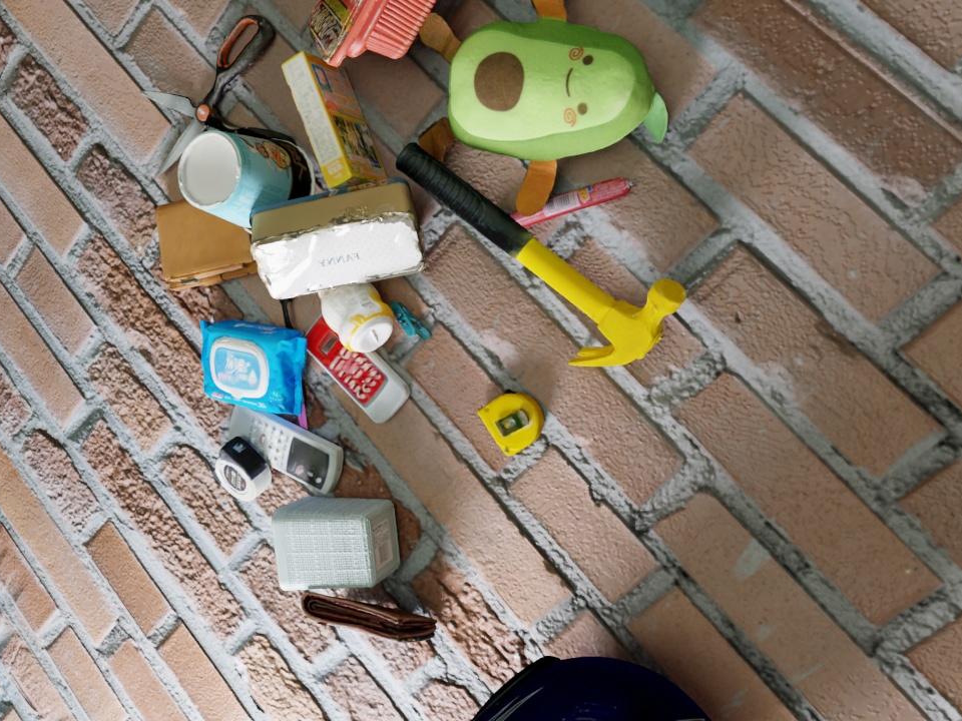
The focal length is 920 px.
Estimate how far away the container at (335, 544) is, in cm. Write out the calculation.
Endpoints: (272, 545), (398, 545)
Actual size: about 13.6 cm
Size in pixels = 398 - 272 = 126 px
Distance = focal length * actual size / size in pixels = 920 * 13.6 / 126 = 99.3 cm
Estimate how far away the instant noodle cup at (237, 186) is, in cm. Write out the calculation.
Endpoints: (177, 181), (314, 181)
Actual size: about 14.3 cm
Size in pixels = 314 - 177 = 137 px
Distance = focal length * actual size / size in pixels = 920 * 14.3 / 137 = 96.0 cm
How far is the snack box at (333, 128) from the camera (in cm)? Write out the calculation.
Endpoints: (304, 51), (356, 185)
Actual size: about 14.8 cm
Size in pixels = sqrt((356 - 304)^2 + (185 - 51)^2) = 144 px
Distance = focal length * actual size / size in pixels = 920 * 14.8 / 144 = 94.6 cm
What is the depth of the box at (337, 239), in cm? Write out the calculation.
Endpoints: (252, 257), (416, 223)
Actual size: about 16.9 cm
Size in pixels = sqrt((416 - 252)^2 + (257 - 223)^2) = 167 px
Distance = focal length * actual size / size in pixels = 920 * 16.9 / 167 = 93.1 cm
